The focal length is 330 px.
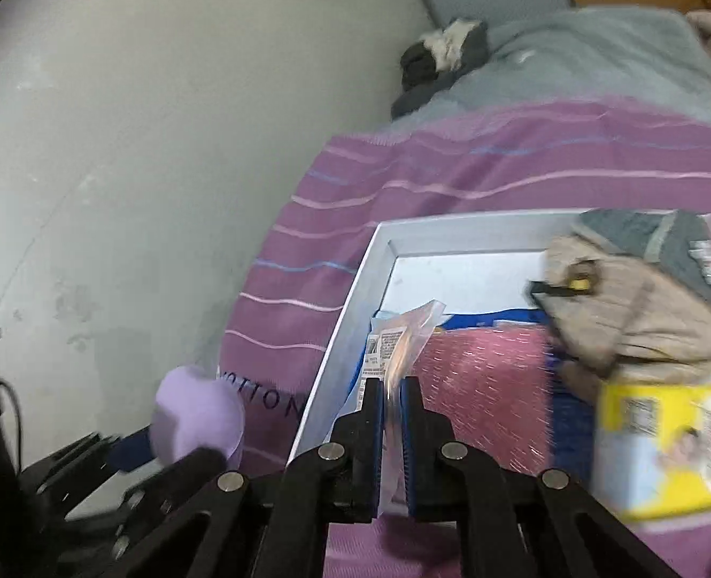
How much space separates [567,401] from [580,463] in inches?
1.42

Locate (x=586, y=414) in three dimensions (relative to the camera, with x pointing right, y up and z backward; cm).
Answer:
(11.3, -6.2, -12.4)

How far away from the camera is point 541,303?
0.14 m

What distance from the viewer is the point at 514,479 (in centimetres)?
6.3

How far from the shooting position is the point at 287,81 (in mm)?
454

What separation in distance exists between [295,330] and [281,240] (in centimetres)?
11.5

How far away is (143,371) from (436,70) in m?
0.80

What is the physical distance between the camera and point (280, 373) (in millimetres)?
219

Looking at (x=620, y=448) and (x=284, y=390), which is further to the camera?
(x=284, y=390)

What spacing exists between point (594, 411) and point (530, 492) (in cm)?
9.9

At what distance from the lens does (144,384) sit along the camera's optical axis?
1.151ft

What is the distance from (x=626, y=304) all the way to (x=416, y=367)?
0.12m

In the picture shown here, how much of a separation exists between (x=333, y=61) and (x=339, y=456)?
0.65 meters

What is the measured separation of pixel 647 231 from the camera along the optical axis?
12.9 centimetres

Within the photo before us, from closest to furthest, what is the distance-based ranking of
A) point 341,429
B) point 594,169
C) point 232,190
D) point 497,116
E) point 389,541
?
point 341,429 → point 389,541 → point 594,169 → point 497,116 → point 232,190

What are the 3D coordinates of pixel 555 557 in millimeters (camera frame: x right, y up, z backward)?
(37, -52, -38)

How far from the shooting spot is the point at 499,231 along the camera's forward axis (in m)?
0.21

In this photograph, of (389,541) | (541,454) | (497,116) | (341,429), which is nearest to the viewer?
(341,429)

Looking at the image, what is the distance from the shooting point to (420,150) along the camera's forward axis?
312 millimetres

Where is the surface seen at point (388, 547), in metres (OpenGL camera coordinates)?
(0.014, -0.139, -0.136)

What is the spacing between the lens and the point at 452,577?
0.306 ft

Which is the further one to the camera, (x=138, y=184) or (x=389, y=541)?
(x=138, y=184)
